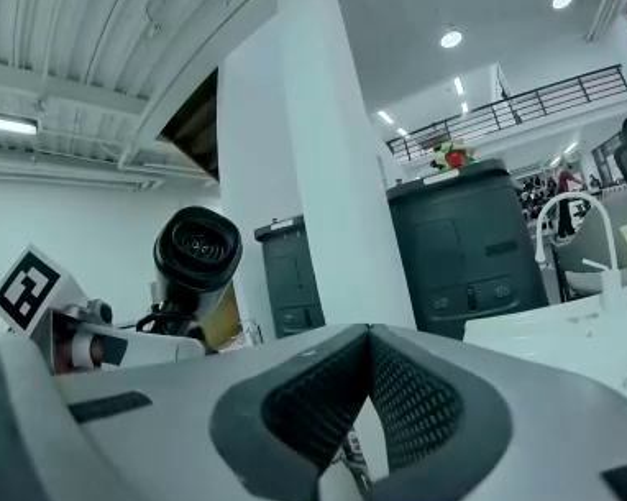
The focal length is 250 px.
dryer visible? yes
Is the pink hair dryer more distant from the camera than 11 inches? not in view
